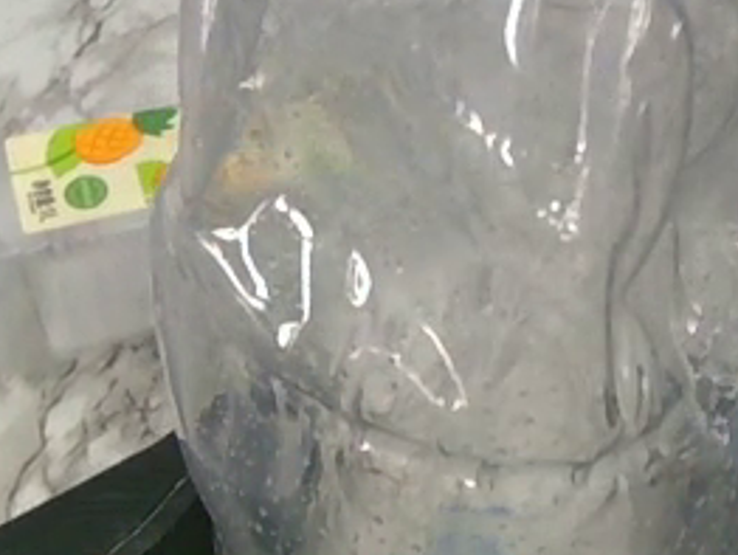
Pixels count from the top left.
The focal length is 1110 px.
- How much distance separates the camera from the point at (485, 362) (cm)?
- Close to 7.1 centimeters.
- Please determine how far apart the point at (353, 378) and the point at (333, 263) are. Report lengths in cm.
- 0.8 centimeters
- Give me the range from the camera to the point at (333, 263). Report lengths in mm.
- Somewhere near 76 millimeters.
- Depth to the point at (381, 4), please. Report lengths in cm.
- It's about 7.5 centimeters away.
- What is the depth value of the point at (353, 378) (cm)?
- The depth is 7.4 centimeters.
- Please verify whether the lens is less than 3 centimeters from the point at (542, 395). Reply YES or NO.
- NO
